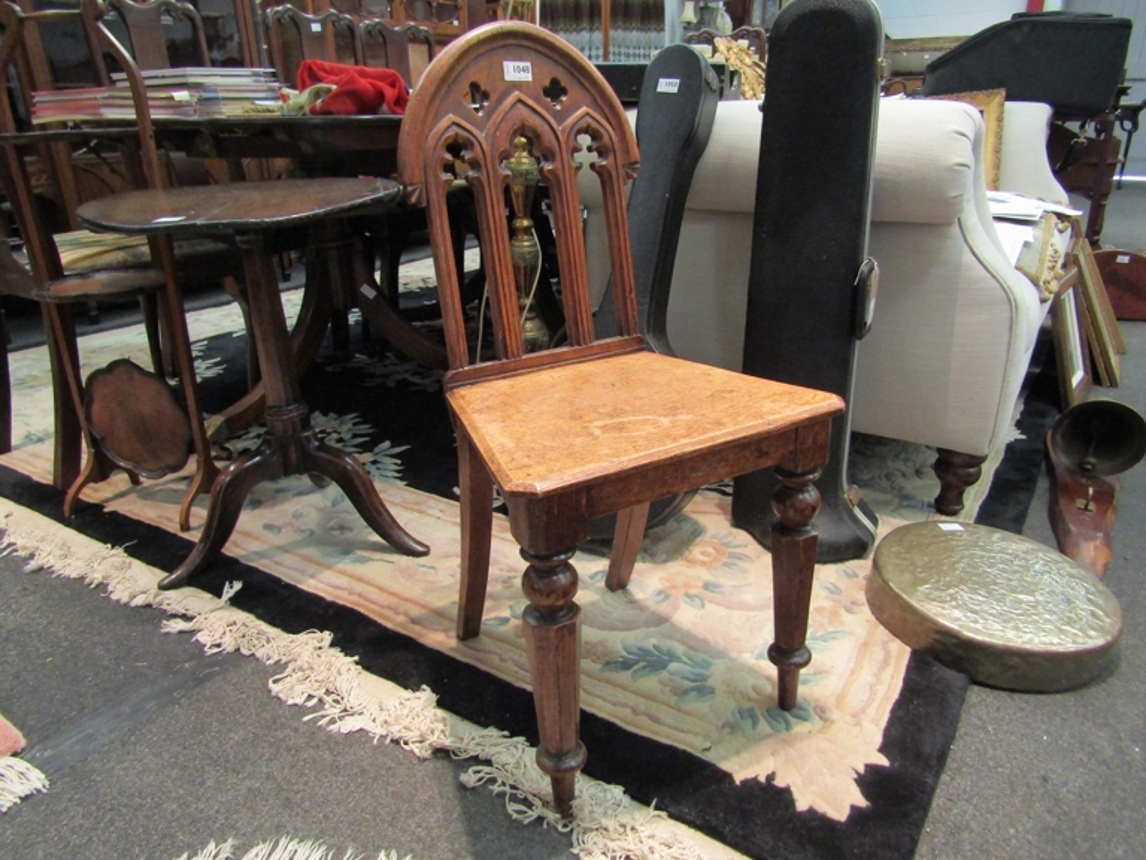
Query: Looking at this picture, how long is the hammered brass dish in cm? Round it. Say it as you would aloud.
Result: forty centimetres
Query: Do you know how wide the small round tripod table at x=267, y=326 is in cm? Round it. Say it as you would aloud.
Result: fifty-five centimetres
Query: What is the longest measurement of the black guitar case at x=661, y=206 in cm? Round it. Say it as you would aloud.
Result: ninety-one centimetres
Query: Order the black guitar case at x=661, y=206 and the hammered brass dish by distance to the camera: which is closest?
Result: the hammered brass dish
